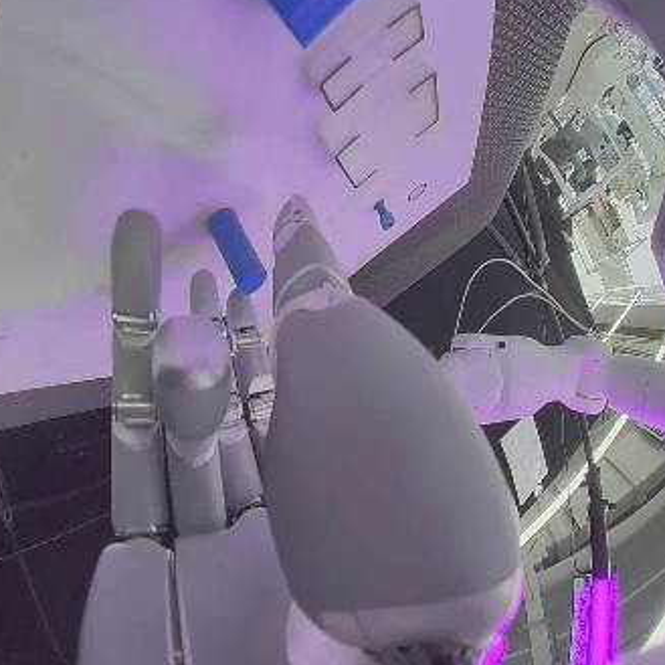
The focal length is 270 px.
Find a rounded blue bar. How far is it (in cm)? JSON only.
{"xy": [225, 229], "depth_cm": 13.3}
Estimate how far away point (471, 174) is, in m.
0.29
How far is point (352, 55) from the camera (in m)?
0.10
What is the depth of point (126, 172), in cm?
9.0
